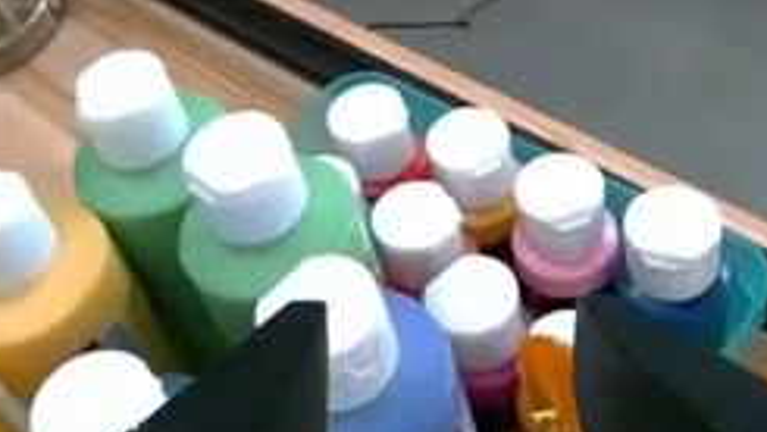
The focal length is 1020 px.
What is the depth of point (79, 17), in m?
0.59
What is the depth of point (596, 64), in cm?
163.9
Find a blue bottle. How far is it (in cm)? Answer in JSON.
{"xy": [674, 280], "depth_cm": 28.9}
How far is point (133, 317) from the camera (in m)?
0.29
